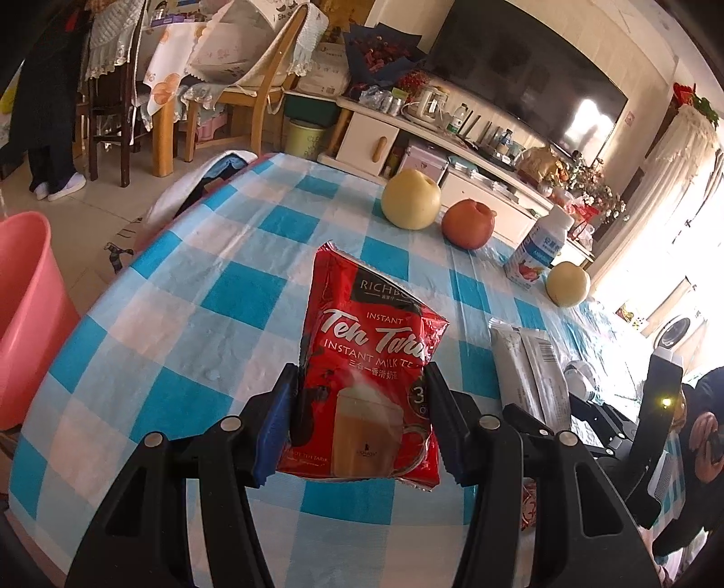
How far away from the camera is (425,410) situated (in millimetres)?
103

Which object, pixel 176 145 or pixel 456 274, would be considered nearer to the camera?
pixel 456 274

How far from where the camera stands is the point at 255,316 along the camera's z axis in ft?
0.650

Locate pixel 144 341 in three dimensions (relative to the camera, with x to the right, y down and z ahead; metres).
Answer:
(-0.153, 0.030, 0.148)

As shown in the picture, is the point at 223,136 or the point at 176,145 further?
the point at 223,136

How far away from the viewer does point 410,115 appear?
3.770ft

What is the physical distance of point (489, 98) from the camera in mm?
1135

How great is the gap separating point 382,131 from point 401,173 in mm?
1077

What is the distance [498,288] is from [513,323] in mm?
61

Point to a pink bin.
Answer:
(25, 317)

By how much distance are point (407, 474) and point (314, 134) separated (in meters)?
1.539

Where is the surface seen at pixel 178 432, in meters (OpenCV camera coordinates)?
(-0.109, 0.079, 0.123)

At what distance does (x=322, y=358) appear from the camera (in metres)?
0.108

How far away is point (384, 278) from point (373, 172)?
136.2cm

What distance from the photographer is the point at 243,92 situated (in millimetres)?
909

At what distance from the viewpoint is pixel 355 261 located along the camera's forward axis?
0.137 m

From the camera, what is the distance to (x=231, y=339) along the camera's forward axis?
0.179 m

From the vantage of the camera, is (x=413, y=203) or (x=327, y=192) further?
(x=327, y=192)
